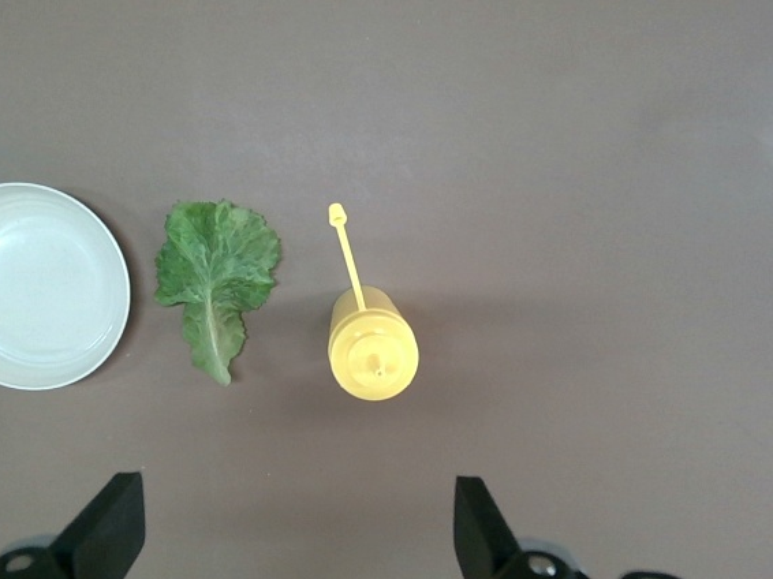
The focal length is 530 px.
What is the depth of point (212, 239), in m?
0.502
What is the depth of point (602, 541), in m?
0.557
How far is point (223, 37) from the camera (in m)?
0.491
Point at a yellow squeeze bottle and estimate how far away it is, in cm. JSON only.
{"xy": [373, 348], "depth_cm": 35.5}
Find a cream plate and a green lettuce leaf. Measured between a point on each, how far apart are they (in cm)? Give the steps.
Cream plate: pixel (25, 277), depth: about 51.4 cm
Green lettuce leaf: pixel (216, 261), depth: about 50.1 cm
Offset in the image plane: about 19.2 cm
Depth offset = 51.4 - 50.1 = 1.3 cm
Total distance = sqrt(offset in the image plane^2 + depth offset^2) = sqrt(19.2^2 + 1.3^2) = 19.2 cm
